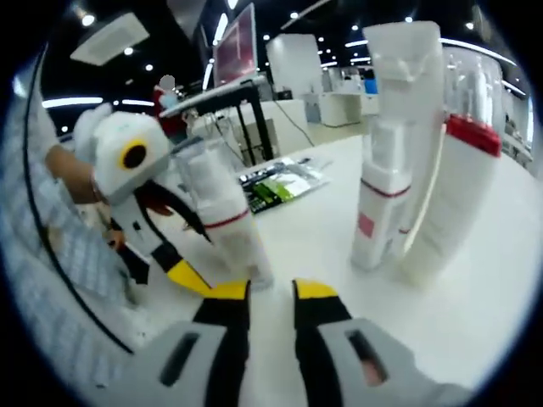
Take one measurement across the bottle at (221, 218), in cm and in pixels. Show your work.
True span ≈ 3.0 cm
Edges: (203, 226), (248, 208)
Span in pixels = √((248 - 203)² + (226 - 208)²) = 48 px
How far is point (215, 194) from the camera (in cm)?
9.3
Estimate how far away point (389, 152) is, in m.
0.075
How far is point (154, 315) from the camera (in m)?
0.127
